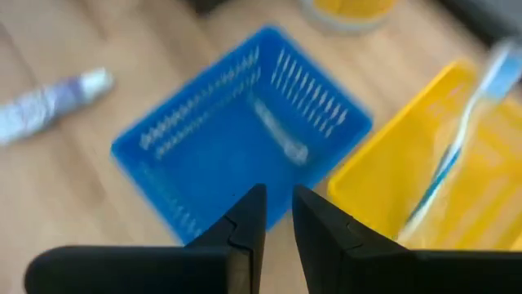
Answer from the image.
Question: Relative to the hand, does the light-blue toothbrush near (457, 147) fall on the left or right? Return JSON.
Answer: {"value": "right"}

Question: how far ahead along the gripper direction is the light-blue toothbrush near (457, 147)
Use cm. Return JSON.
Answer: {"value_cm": 8.6}

